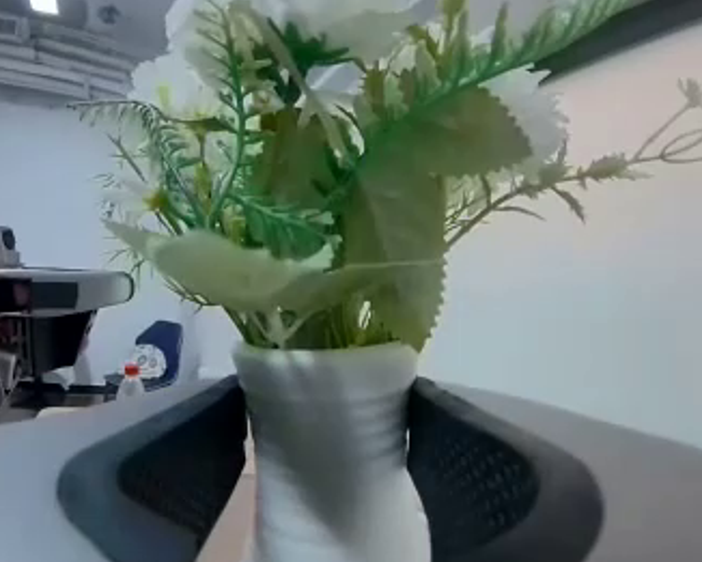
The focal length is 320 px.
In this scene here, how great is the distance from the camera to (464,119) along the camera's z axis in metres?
0.072

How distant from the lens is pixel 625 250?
59.0 cm

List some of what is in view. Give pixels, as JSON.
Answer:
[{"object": "white vase", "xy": [321, 526]}]

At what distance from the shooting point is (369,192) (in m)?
0.076

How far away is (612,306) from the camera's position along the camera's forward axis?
615 mm

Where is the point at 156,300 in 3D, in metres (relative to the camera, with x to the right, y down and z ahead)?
(-1.656, 0.213, 2.549)

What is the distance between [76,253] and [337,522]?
10.039ft

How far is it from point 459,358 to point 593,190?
56.6cm

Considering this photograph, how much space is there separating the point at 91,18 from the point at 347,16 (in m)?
3.275

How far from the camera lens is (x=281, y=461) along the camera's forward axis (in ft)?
0.298

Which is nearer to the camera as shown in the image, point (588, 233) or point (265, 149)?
point (265, 149)

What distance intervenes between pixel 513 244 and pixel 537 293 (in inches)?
5.54

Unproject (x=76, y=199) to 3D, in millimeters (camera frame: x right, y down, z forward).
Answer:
(-2304, -598, 2150)

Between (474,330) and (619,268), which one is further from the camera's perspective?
(474,330)

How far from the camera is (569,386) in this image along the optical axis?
68.5 cm

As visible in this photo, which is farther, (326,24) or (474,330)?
(474,330)

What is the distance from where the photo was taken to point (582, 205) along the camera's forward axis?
2.169ft

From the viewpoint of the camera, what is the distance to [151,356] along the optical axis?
82.42 inches
